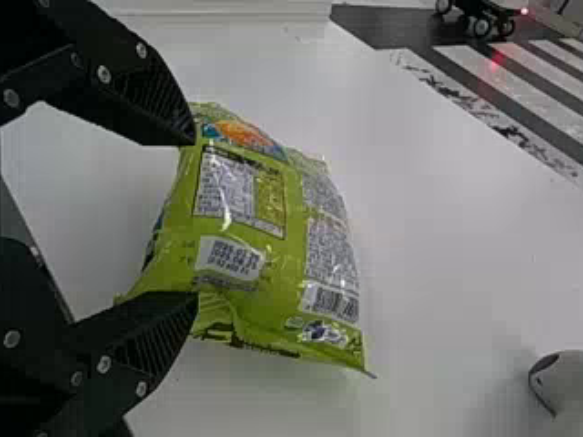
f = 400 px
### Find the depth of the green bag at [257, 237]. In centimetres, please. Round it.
It's about 24 centimetres away.

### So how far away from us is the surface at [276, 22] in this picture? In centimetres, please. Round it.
70 centimetres, roughly.

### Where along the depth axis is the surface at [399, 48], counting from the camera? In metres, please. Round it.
Estimated at 3.03 metres.

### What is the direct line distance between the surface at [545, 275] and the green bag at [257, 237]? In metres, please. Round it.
I'd say 0.31 metres.

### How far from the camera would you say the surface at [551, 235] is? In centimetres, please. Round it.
About 43 centimetres from the camera.

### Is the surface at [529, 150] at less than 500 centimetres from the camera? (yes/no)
yes

